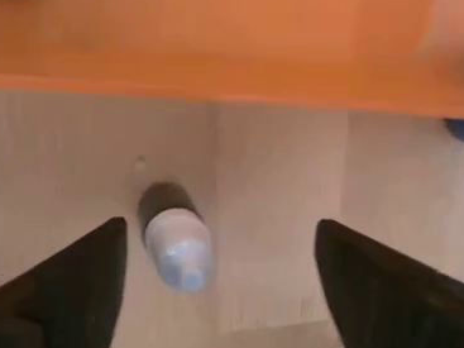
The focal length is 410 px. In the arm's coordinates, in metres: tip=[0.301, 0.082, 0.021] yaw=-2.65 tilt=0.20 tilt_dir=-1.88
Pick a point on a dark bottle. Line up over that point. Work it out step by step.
Dark bottle: pixel (170, 237)
Where the gripper would land: (201, 213)
Gap right in the picture: about -0.016 m
Gap up in the picture: about 0.005 m, ignoring height (the point only appears below the landing spot because of the viewpoint)
Picture right, in the arm's axes = (cos(yaw), sin(yaw)) = (cos(-2.65), sin(-2.65)) = (-0.882, -0.472)
Picture up, in the arm's axes = (-sin(yaw), cos(yaw)) = (0.472, -0.882)
Move = gap right * picture right + gap up * picture up = -0.016 * (-0.882, -0.472) + 0.005 * (0.472, -0.882) = (0.016, 0.003) m
New position = tip + move = (0.301, 0.082) + (0.016, 0.003) = (0.317, 0.085) m
Distance to move = sqrt(0.016^2 + 0.003^2) = 0.016 m
Already lined up (within 0.02 m)? 0.016 < 0.02, so yes
